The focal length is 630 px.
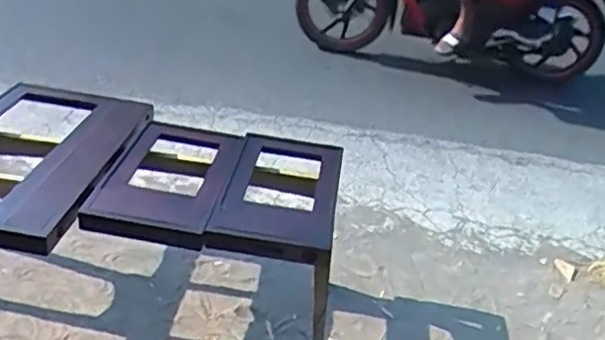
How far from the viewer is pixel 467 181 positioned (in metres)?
2.491

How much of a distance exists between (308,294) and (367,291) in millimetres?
335

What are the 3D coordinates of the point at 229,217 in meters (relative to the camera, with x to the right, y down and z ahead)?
(-0.184, 0.122, 1.600)

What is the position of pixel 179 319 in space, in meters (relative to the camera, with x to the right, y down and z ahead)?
(-0.356, 0.433, 1.823)

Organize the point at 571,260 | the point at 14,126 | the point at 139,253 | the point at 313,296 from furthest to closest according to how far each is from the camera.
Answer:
the point at 14,126 → the point at 571,260 → the point at 139,253 → the point at 313,296

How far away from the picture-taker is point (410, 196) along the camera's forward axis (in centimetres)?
251.0

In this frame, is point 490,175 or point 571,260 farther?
point 490,175

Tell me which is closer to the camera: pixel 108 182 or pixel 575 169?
pixel 108 182

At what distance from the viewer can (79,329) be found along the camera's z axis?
1.730 m

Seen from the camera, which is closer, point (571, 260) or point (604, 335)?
point (604, 335)

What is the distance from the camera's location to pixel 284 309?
1.882m

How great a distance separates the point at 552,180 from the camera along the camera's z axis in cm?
264.9

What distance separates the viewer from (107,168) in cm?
162.4

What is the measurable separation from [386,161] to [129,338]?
4.391 feet

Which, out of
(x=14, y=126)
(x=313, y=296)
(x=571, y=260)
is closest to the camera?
(x=313, y=296)

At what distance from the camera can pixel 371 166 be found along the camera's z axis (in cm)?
256.3

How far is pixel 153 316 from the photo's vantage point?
72.40 inches

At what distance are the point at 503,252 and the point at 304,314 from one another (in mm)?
885

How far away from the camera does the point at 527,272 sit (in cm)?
217.7

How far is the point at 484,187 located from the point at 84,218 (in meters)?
1.593

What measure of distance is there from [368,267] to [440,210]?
49.0cm

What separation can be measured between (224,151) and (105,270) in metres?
0.525

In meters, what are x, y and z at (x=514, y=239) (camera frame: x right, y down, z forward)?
(0.775, 0.255, 2.307)
